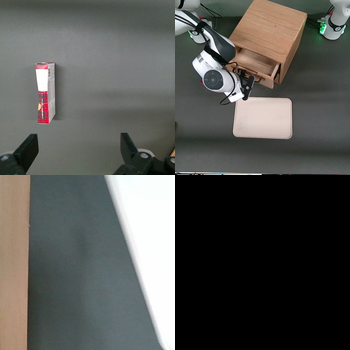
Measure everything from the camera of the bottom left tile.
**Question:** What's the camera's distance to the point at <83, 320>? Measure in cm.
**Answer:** About 38.6 centimeters.

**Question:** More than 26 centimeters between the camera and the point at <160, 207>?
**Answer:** Yes

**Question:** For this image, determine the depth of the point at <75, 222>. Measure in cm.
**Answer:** Around 38.0 centimeters.

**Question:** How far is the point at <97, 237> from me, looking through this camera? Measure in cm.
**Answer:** 37.2 centimeters or so.

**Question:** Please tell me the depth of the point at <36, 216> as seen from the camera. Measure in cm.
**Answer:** Estimated at 39.6 centimeters.

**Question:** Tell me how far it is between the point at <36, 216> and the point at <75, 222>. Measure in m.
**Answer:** Somewhere around 0.054 meters.

